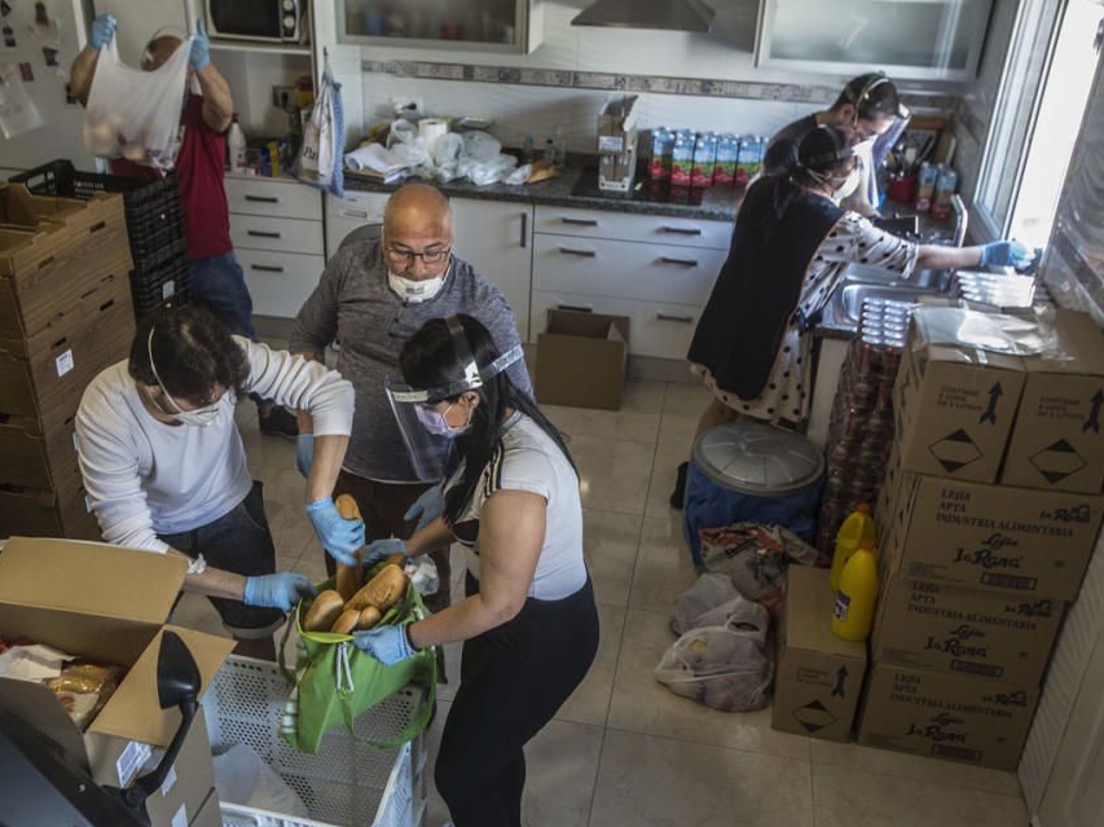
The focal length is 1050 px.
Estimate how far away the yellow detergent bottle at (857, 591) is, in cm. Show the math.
Edges: (866, 540), (848, 642)
True span: about 27.0 cm
Span in the image = sqrt((866 - 848)^2 + (642 - 540)^2) = 104 px
Depth = focal length * true span / span in the image = 1050 * 27.0 / 104 = 272.6 cm
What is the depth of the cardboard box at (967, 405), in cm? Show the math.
Edges: (959, 307), (959, 480)
True span: about 39.0 cm
Span in the image = 480 - 307 = 173 px
Depth = focal length * true span / span in the image = 1050 * 39.0 / 173 = 236.7 cm
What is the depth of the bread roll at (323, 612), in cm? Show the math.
Edges: (336, 590), (307, 631)
True span: about 9.5 cm
Span in the image = sqrt((336 - 307)^2 + (631 - 590)^2) = 50 px
Depth = focal length * true span / span in the image = 1050 * 9.5 / 50 = 199.5 cm
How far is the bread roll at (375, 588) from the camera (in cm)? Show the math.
Edges: (351, 608), (396, 563)
True span: about 12.3 cm
Span in the image = sqrt((396 - 351)^2 + (608 - 563)^2) = 64 px
Depth = focal length * true span / span in the image = 1050 * 12.3 / 64 = 201.8 cm
